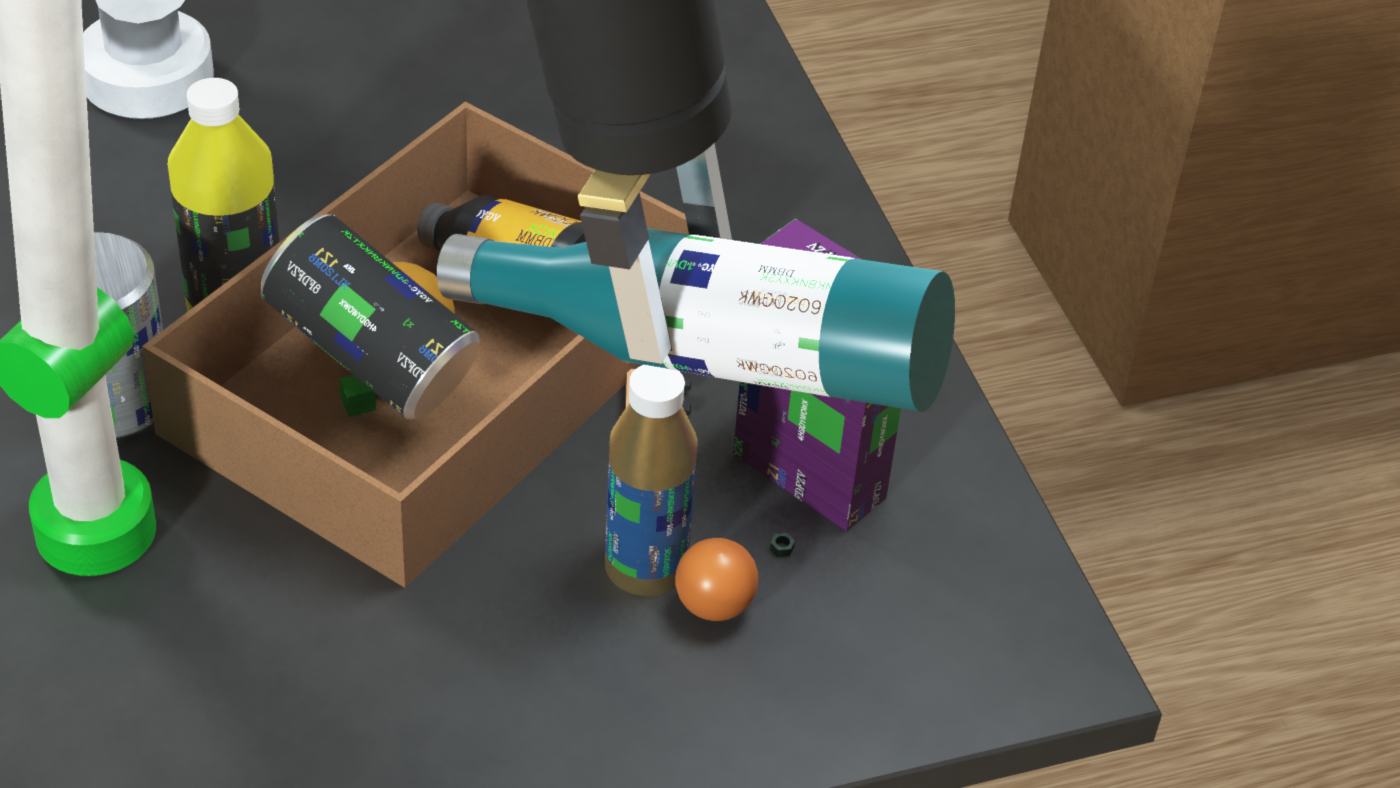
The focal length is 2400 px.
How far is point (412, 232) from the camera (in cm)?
161.4
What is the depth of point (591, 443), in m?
1.49
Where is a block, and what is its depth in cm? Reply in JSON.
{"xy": [356, 396], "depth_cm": 148.1}
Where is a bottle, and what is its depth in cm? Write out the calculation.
Position in the image: (650, 484)
Opposite edges: (608, 478), (694, 482)
Size in pixels = √((694 − 608)² + (482 − 478)²) = 86 px
Actual size ≈ 4.9 cm
Depth = focal length × actual size / size in pixels = 2400 × 4.9 / 86 = 136.7 cm
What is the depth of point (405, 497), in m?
1.35
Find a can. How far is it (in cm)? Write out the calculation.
Position in the image: (369, 316)
Opposite edges: (283, 243), (455, 387)
Size in pixels = √((455 − 283)² + (387 − 243)²) = 224 px
Actual size ≈ 13.1 cm
Depth = focal length × actual size / size in pixels = 2400 × 13.1 / 224 = 140.4 cm
